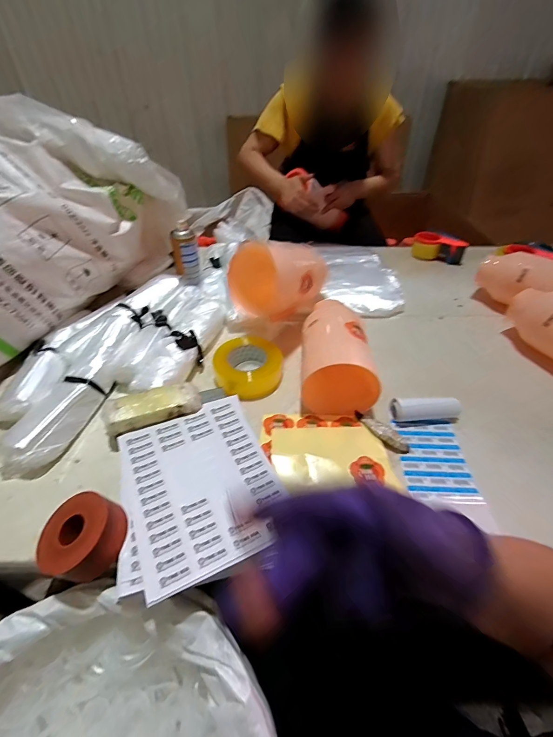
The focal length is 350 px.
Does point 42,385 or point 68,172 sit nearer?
point 42,385

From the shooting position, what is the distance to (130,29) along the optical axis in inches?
79.55

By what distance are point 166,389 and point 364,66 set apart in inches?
43.24

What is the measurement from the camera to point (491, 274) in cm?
86.8

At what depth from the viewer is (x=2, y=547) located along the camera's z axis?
19.10 inches

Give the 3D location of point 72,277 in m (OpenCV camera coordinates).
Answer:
(-0.440, -0.196, 0.758)

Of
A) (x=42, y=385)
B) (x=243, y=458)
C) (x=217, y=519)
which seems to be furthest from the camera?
(x=42, y=385)

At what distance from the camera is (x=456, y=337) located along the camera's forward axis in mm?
847

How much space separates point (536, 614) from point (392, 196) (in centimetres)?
181.5

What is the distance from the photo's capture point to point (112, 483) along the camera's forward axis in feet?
1.84

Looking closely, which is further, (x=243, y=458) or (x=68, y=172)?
(x=68, y=172)

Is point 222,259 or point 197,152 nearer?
point 222,259

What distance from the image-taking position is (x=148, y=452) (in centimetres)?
55.8

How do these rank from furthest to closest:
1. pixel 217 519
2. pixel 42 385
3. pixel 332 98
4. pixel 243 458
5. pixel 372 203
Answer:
pixel 372 203, pixel 332 98, pixel 42 385, pixel 243 458, pixel 217 519

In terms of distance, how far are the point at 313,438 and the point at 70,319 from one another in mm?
629

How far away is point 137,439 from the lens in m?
0.57

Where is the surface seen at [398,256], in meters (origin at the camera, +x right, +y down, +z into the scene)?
(0.382, -0.351, 1.098)

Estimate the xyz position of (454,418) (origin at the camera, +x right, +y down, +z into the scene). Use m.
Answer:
(0.330, 0.092, 0.650)

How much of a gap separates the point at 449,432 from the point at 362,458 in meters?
0.19

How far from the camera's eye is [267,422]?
0.63 metres

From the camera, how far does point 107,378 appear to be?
679 millimetres

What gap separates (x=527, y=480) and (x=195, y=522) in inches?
22.08

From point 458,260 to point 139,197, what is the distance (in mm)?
938
